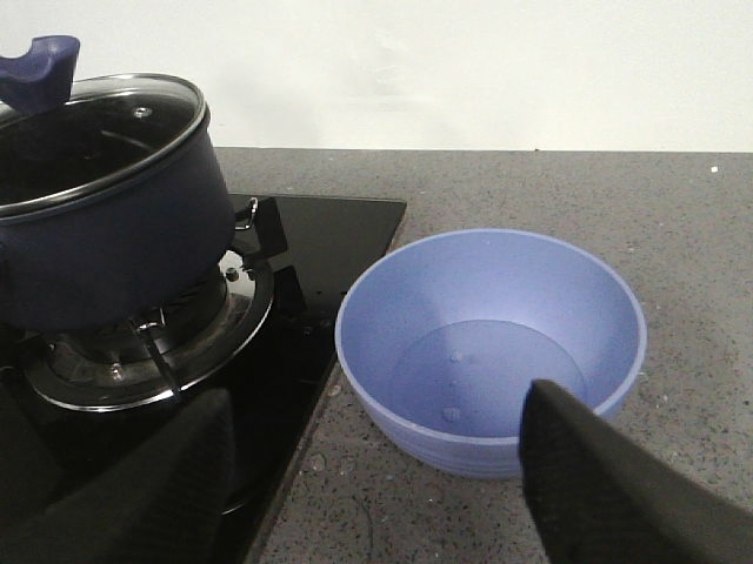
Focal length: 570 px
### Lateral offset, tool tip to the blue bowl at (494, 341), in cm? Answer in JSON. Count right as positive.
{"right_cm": 7.1}

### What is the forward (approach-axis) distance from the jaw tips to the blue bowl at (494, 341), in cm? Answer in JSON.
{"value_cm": 21.2}

